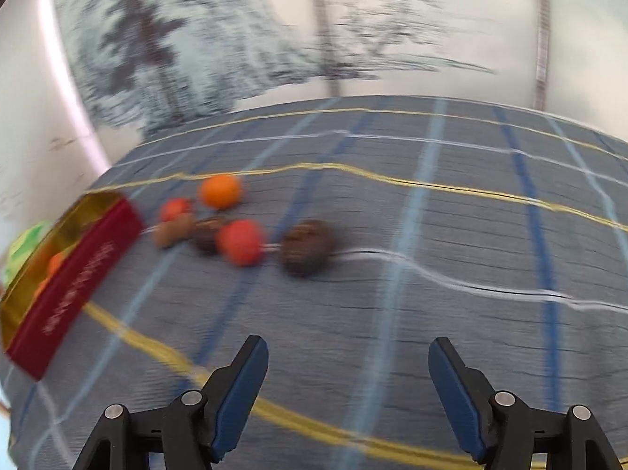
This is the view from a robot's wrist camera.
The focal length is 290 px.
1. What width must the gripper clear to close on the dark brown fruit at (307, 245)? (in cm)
3.9cm
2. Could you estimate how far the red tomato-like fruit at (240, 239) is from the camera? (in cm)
19.5cm
